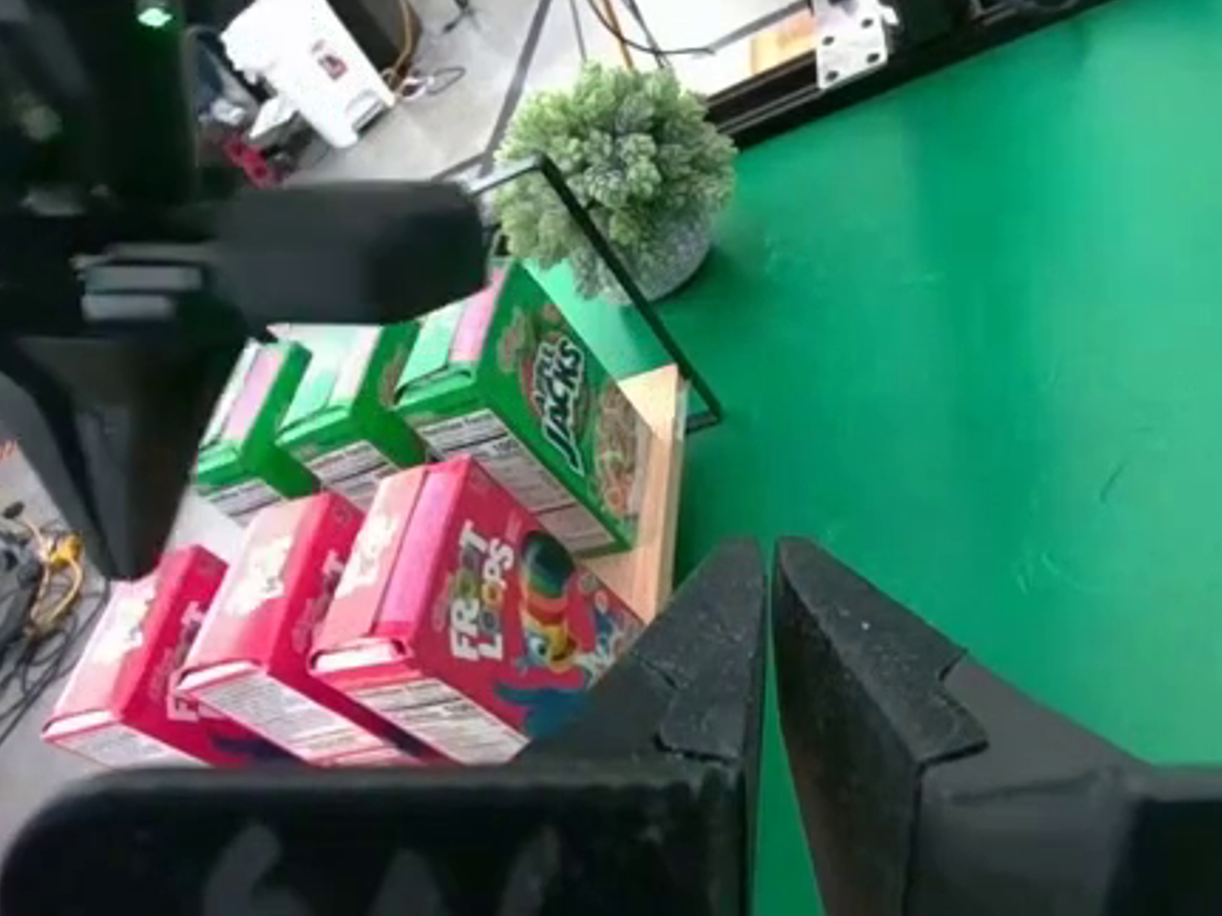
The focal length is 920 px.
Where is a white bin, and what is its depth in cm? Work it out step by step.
Pixel: (287, 41)
Edges: (280, 94), (345, 30)
Apparent size = √((345 - 280)² + (94 - 30)²) = 91 px
True size ≈ 35.5 cm
Distance = focal length × true size / apparent size = 920 × 35.5 / 91 = 358.9 cm
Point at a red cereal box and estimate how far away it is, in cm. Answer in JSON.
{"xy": [123, 721], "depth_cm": 30.8}
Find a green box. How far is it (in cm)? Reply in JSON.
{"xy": [514, 401], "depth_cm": 35.3}
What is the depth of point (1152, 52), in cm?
52.2
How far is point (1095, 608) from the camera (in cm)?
34.0
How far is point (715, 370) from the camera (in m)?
0.531
